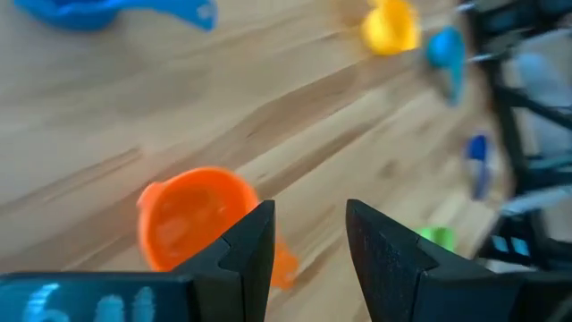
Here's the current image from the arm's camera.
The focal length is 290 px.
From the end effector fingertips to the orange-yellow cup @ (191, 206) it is 16cm.
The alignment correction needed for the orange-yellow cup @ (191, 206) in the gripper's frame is 9cm left and 6cm down.
